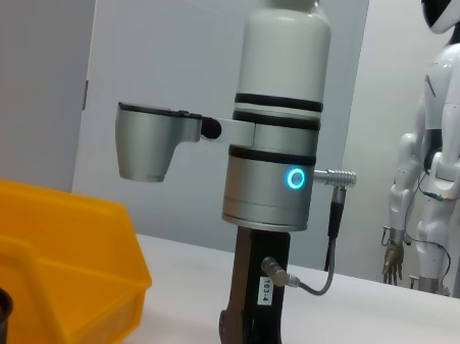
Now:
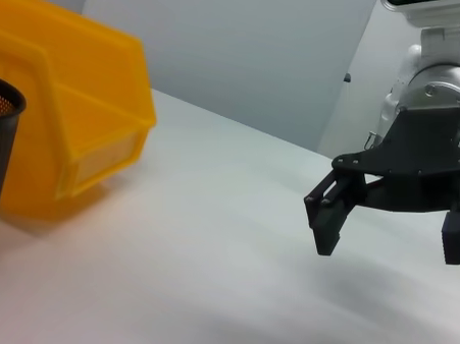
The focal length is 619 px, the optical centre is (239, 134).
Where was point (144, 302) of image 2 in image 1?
out of view
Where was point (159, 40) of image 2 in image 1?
[151, 187]
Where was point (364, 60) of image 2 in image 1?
[361, 157]
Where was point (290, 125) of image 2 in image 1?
[294, 246]
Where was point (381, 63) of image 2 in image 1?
[378, 157]
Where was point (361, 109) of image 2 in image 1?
[369, 205]
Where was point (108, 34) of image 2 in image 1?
[93, 205]
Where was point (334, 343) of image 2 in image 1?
out of view
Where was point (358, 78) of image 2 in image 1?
[359, 175]
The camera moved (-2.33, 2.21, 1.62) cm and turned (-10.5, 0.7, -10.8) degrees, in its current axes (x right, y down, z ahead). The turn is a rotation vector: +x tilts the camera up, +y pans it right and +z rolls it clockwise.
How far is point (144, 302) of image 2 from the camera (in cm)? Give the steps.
Same point in image 1: out of view, so can't triangulate
Depth ≈ 38.3 cm
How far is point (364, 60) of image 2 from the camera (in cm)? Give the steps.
Same point in image 1: (361, 157)
Lens distortion: small
With the camera's turn undone = (361, 157) rotated by (10.5, -0.7, 10.8) degrees = (358, 66)
Disparity in x = 358 − 364 = -6 px, too small to triangulate
Depth ≈ 266.5 cm
